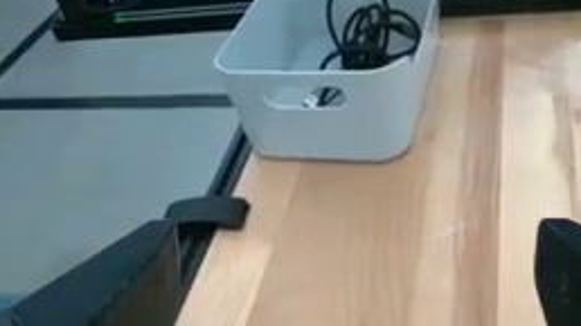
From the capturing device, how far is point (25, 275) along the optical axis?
171.0 cm

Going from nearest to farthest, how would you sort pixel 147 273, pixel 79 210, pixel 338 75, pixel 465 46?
pixel 147 273 < pixel 338 75 < pixel 465 46 < pixel 79 210

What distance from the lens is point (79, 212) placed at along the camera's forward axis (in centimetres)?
185.2

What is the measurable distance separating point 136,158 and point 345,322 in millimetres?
1644

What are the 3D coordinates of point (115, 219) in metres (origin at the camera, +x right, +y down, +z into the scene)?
(-0.431, 0.137, 1.807)

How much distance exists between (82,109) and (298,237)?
1.91 meters

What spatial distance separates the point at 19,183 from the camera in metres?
2.01

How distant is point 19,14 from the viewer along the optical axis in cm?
298.6

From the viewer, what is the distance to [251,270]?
0.46 meters

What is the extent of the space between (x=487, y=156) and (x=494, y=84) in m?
0.09

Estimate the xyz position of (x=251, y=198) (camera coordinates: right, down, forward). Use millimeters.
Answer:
(-28, 25, 515)

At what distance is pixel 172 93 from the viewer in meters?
2.23

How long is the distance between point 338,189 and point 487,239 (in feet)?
0.36

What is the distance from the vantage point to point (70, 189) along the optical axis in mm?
1937

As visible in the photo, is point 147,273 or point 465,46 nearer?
point 147,273

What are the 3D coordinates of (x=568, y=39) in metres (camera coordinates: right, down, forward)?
(0.226, -0.101, 0.588)

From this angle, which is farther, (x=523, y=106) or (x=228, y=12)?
(x=228, y=12)

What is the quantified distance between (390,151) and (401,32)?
13.9 cm

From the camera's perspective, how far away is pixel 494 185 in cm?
47.6

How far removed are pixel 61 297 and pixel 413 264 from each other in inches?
14.73

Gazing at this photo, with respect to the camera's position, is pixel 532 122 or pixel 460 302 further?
pixel 532 122

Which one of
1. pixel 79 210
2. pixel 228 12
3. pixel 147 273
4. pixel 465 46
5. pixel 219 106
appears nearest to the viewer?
pixel 147 273

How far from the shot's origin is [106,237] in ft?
5.77
